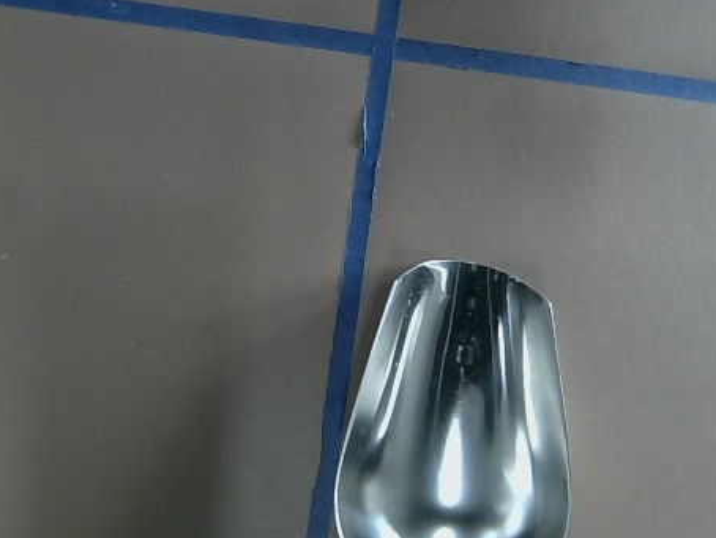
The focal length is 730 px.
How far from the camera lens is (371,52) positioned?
330mm

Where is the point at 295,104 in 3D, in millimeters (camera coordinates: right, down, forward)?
(-28, -75, 330)

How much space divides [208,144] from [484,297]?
142 mm

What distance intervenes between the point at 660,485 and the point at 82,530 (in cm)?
26.8

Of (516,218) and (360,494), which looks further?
(516,218)

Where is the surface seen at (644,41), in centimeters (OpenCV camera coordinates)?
(13.1, -10.4, 33.5)

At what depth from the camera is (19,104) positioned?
325mm

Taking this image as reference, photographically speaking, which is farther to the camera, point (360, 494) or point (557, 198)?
point (557, 198)

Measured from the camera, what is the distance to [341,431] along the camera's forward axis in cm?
33.7

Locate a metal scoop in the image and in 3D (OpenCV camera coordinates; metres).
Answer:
(458,436), at (0.043, 0.072, 0.317)

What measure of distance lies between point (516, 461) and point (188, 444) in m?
0.147

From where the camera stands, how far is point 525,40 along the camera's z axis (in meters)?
0.333

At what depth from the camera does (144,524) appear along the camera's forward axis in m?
0.335

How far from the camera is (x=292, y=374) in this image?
0.335 meters

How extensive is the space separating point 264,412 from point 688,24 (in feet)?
0.867

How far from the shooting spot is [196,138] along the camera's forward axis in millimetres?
329

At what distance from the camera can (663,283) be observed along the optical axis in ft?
1.116
